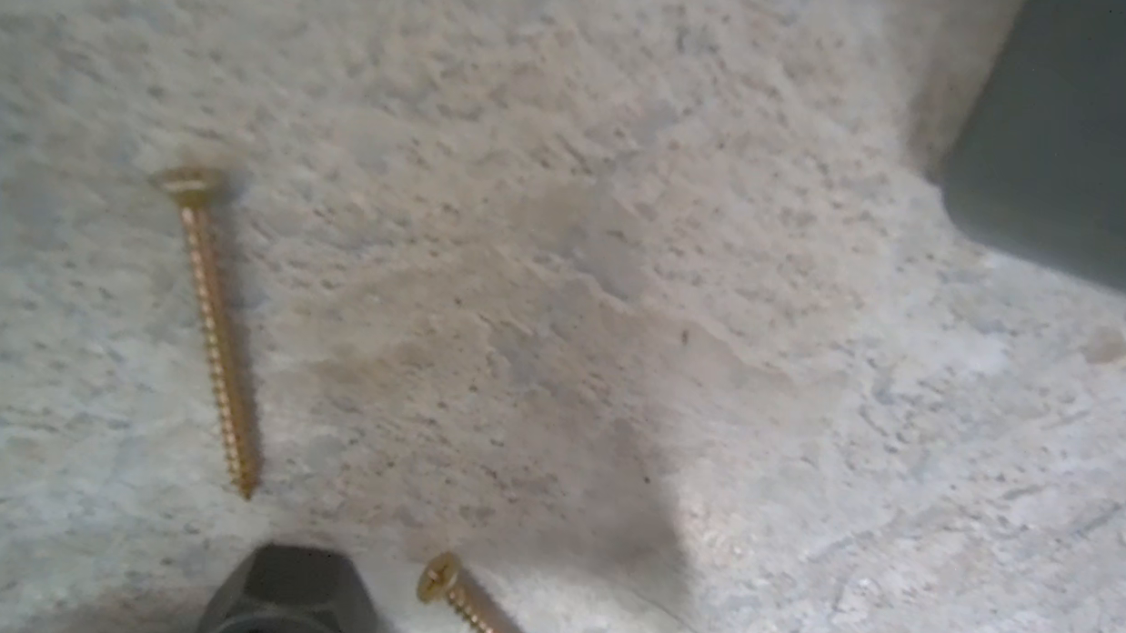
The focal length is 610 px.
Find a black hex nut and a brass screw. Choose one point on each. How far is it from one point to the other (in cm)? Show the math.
Black hex nut: at (286, 628), depth ≈ 8.1 cm
Brass screw: at (195, 185), depth ≈ 6.6 cm
Gap across the image ≈ 5.1 cm
Depth gap = 8.1 − 6.6 = 1.5 cm
Total distance = √(gap across the image² + depth gap²) = √(5.1² + 1.5²) = 5.3 cm
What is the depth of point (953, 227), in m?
0.08
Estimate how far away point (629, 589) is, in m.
0.10
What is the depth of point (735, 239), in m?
0.08
